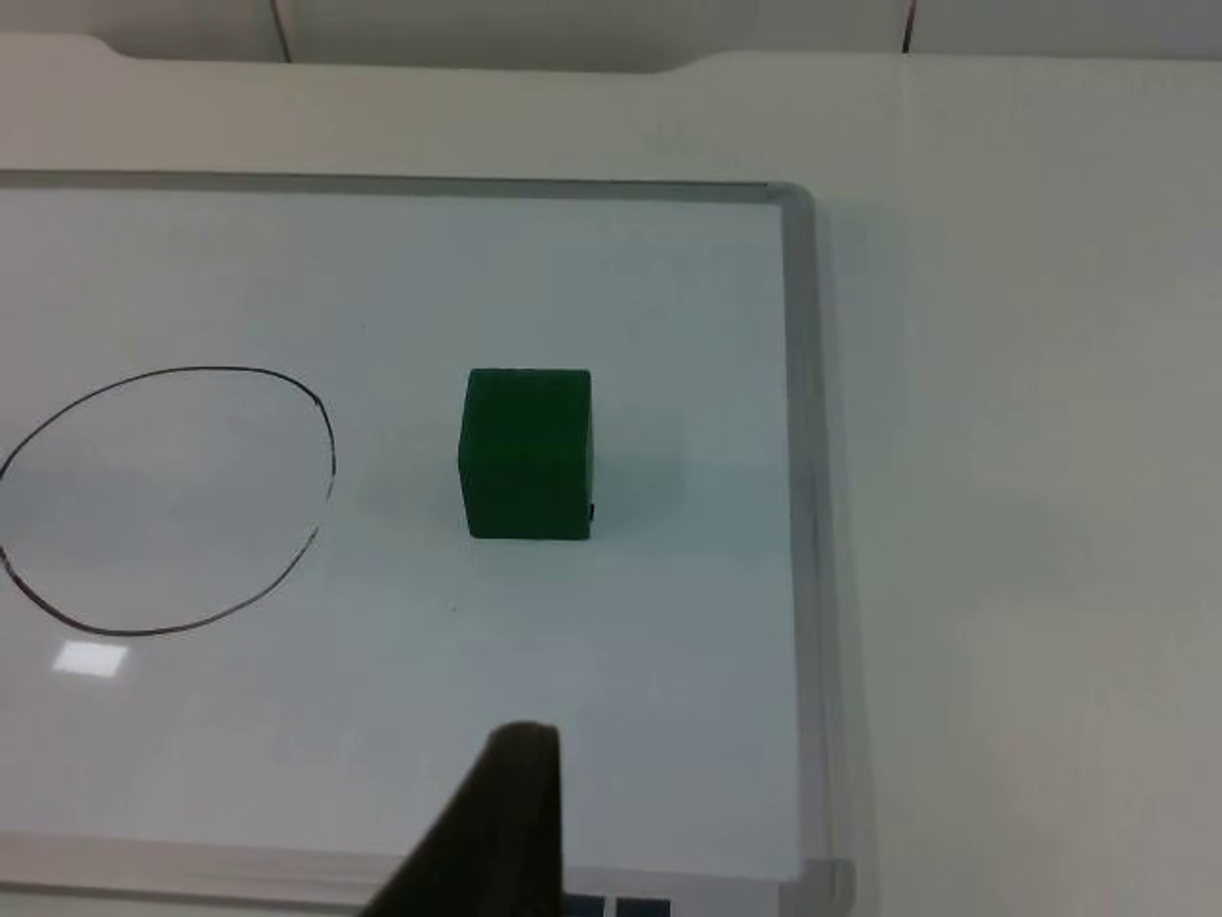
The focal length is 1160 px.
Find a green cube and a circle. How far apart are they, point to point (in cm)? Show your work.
Green cube: pixel (529, 453), depth ≈ 42.9 cm
Circle: pixel (163, 497), depth ≈ 49.2 cm
Gap across the image ≈ 15.9 cm
Depth gap = 49.2 - 42.9 = 6.3 cm
Total distance = √(gap across the image² + depth gap²) = √(15.9² + 6.3²) = 17.1 cm
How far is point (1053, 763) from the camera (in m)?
0.40
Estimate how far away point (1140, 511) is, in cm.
47.0
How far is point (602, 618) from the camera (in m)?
0.44
